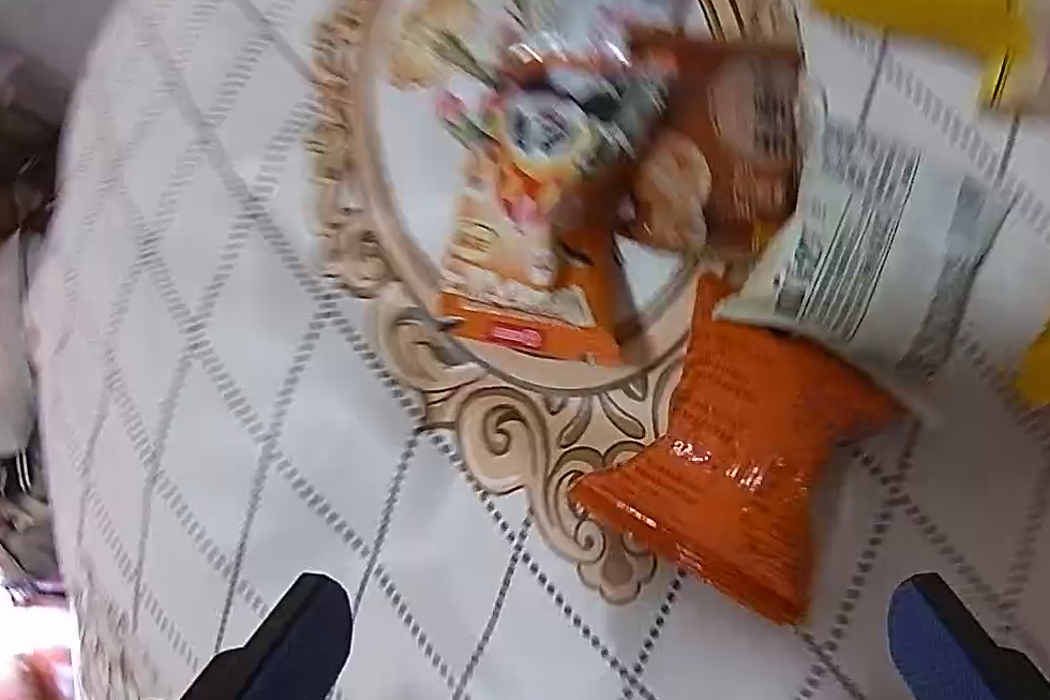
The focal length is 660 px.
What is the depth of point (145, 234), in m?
0.230
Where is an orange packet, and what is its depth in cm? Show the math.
Pixel: (763, 405)
Edge pixels: (679, 565), (815, 345)
Apparent size = √((815 - 679)² + (565 - 345)²) = 259 px
True size ≈ 7.1 cm
Depth = focal length · true size / apparent size = 660 · 7.1 / 259 = 18.1 cm
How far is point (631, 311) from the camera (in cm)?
19.6
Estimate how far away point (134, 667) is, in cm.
21.2
